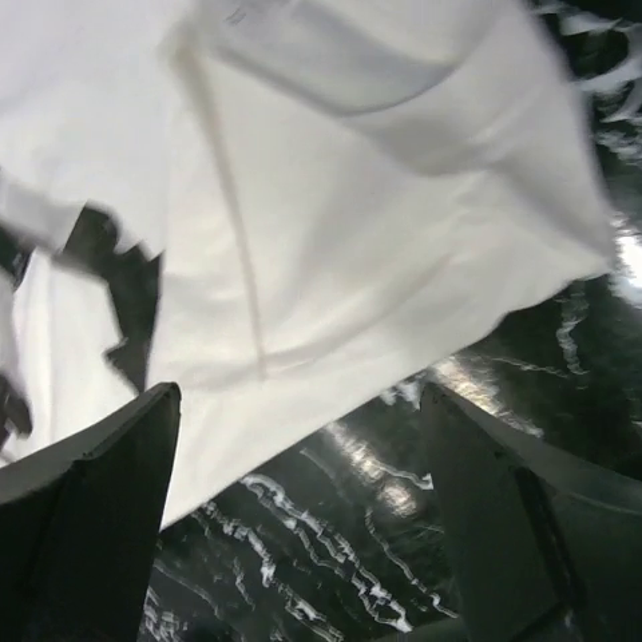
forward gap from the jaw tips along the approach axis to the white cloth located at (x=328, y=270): 3.7 inches
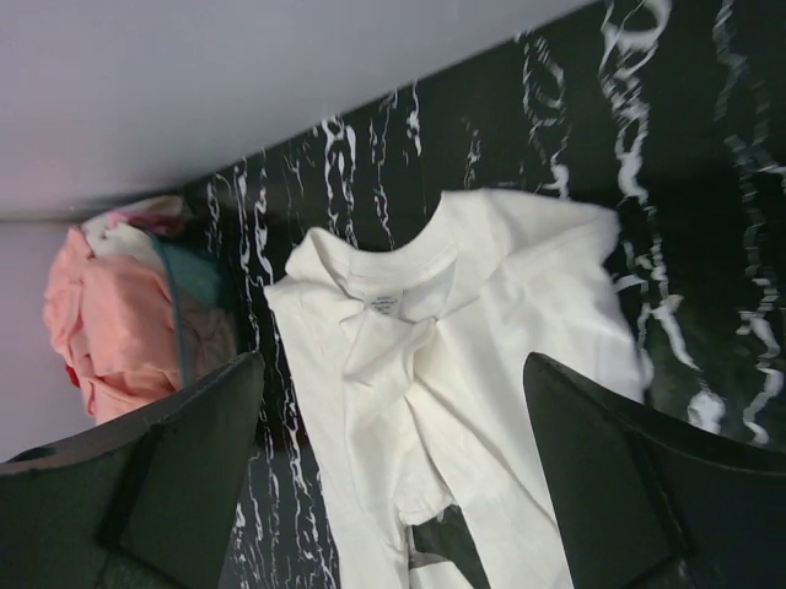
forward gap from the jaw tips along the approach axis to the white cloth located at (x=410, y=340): 3.4 inches
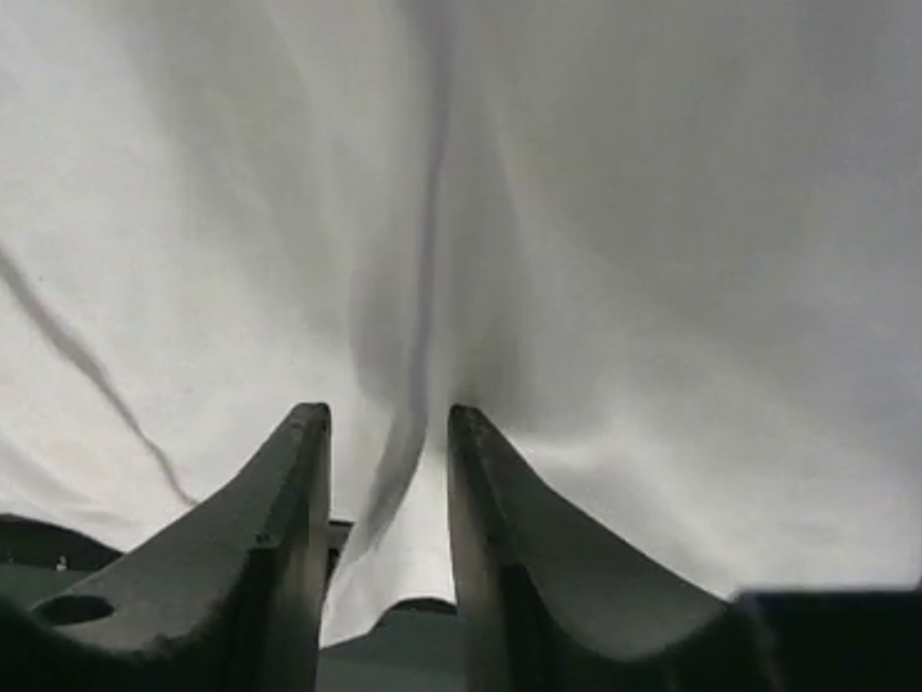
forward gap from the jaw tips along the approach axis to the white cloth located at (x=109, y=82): 1.1 inches
